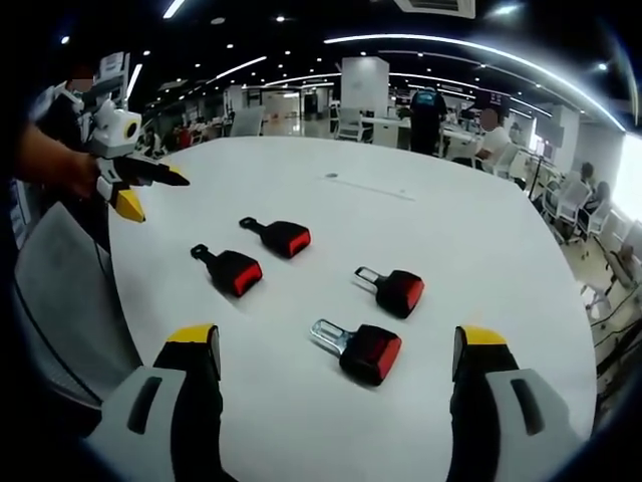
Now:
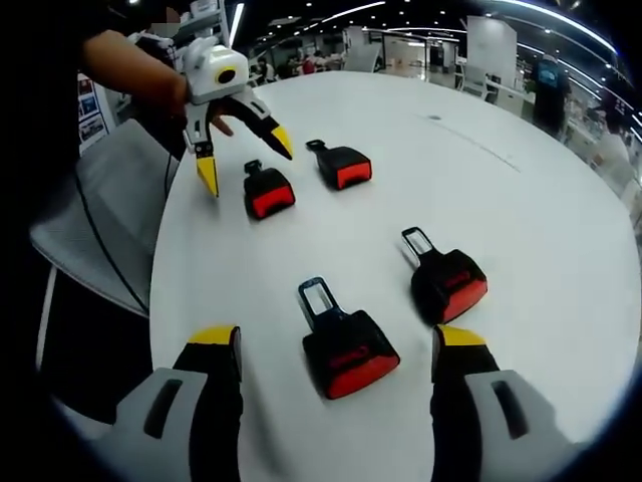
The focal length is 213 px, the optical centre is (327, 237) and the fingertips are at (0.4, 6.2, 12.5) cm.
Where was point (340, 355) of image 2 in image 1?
[372, 351]
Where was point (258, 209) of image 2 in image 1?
[238, 288]
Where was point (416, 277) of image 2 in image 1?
[381, 294]
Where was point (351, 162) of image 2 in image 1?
[295, 233]
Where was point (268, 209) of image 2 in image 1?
[244, 286]
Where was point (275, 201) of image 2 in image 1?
[248, 278]
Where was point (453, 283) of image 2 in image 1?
[405, 288]
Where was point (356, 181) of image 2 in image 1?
[301, 247]
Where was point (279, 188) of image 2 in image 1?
[250, 267]
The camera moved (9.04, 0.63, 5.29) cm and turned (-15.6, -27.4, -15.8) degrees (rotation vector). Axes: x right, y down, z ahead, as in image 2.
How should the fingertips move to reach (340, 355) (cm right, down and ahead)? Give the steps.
Same point in image 1: (372, 351)
Lens distortion: large, but it has little effect on this depth
Without the rotation = (372, 351) rotated by (15.6, 27.4, 15.8) degrees = (454, 322)
Parallax in x = 454 - 340 = 114 px
Pixels from centre = 454 - 327 = 127 px
Depth = (focal length * move right - pixels from centre * move ahead) / parallax = (213 * 9.04 - 127 * 5.29) / 114 = (1925.52 - 671.83) / 114 = 1253.69 / 114 = 11.0 cm
Right of the camera: about 0.8 cm
Down from the camera: about 6.9 cm
Offset = (right, down, depth) - fingertips = (0.8, 6.9, 11.0) - (0.4, 6.2, 12.5) = (0.4, 0.7, -1.5) cm
Between the fingers? yes
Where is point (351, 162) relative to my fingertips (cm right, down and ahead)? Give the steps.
Same point in image 1: (295, 233)
Lens distortion: small
Without the rotation = (295, 233) rotated by (15.6, 27.4, 15.8) degrees = (411, 177)
Parallax in x = 411 - 351 = 60 px
Pixels from centre = 411 - 327 = 84 px
Depth = (focal length * move right - pixels from centre * move ahead) / parallax = (213 * 9.04 - 84 * 5.29) / 60 = (1925.52 - 444.36) / 60 = 1481.16 / 60 = 24.7 cm
Right of the camera: about 3.0 cm
Down from the camera: about -9.2 cm
Offset = (right, down, depth) - fingertips = (3.0, -9.2, 24.7) - (0.4, 6.2, 12.5) = (2.6, -15.4, 12.2) cm
Between the fingers? no
